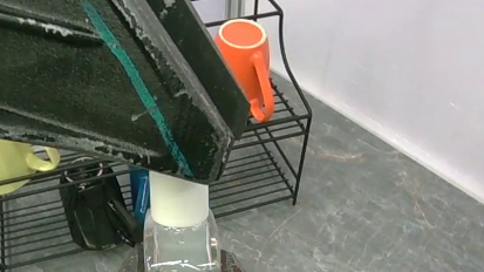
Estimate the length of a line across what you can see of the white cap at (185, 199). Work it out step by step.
True span ≈ 1.5 cm
Edge pixels: (150, 199), (208, 199)
Span in pixels = 208 - 150 = 58 px
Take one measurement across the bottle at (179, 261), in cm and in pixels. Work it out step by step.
True span ≈ 2.0 cm
Edge pixels: (146, 263), (220, 260)
Span in pixels = √((220 - 146)² + (263 - 260)²) = 74 px
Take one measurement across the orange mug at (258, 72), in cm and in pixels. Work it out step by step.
True span ≈ 11.1 cm
Edge pixels: (232, 20), (273, 102)
Span in pixels = √((273 - 232)² + (102 - 20)²) = 92 px
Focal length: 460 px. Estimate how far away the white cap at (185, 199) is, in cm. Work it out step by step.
Distance = focal length × true span / span in pixels = 460 × 1.5 / 58 = 11.9 cm
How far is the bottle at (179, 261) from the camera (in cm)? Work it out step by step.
Distance = focal length × true span / span in pixels = 460 × 2.0 / 74 = 12.4 cm
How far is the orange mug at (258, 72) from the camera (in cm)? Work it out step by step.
Distance = focal length × true span / span in pixels = 460 × 11.1 / 92 = 55.5 cm
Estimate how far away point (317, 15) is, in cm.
80.2
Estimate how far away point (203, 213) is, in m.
0.125
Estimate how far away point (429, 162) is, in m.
0.739
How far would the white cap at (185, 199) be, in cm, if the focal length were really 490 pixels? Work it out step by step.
Distance = focal length × true span / span in pixels = 490 × 1.5 / 58 = 12.7 cm
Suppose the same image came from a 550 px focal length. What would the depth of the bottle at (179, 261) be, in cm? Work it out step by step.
Distance = focal length × true span / span in pixels = 550 × 2.0 / 74 = 14.9 cm
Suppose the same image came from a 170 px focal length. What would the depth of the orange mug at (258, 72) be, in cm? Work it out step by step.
Distance = focal length × true span / span in pixels = 170 × 11.1 / 92 = 20.5 cm
